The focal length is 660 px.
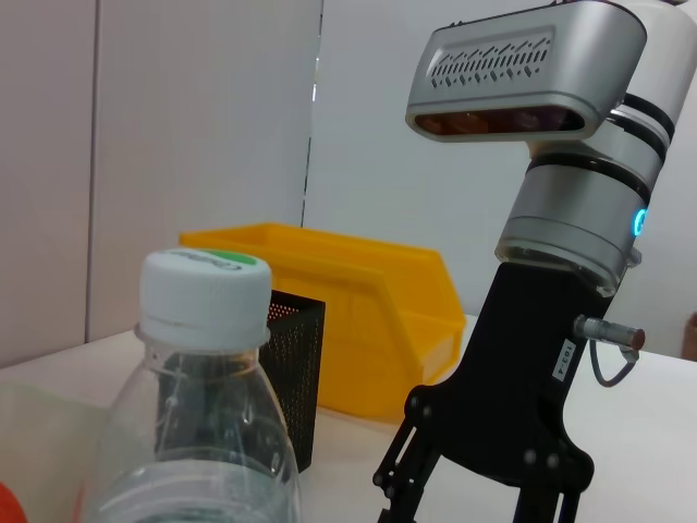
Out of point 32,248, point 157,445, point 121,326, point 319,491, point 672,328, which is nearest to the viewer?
point 157,445

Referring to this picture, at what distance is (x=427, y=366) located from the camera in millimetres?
512

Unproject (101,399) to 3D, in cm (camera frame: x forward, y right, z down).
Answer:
(51.0, -18.2, 10.3)

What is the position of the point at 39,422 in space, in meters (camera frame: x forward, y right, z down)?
(0.368, -0.166, 0.087)

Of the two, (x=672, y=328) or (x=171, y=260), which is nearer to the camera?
(x=171, y=260)

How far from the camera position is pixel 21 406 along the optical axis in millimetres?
373

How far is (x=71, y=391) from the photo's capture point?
51.7 centimetres

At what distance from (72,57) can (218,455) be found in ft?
1.605

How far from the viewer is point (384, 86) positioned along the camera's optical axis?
2.973ft

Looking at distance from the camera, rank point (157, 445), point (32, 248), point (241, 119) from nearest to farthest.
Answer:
point (157, 445) < point (32, 248) < point (241, 119)

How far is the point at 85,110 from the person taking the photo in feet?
1.888

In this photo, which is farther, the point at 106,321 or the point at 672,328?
the point at 672,328

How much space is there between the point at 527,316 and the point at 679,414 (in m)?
0.414

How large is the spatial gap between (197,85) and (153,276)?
0.593 m

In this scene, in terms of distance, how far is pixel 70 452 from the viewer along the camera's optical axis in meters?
0.357

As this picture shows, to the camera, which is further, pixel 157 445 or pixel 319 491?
pixel 319 491

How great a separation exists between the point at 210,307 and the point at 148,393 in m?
0.027

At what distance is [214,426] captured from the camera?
16.1 centimetres

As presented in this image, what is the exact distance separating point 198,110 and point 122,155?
12.1cm

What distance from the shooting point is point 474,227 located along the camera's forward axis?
893mm

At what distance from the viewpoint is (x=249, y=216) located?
2.773 ft

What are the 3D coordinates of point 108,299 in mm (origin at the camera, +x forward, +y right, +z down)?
(641, -224, 33)

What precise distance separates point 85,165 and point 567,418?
0.469m
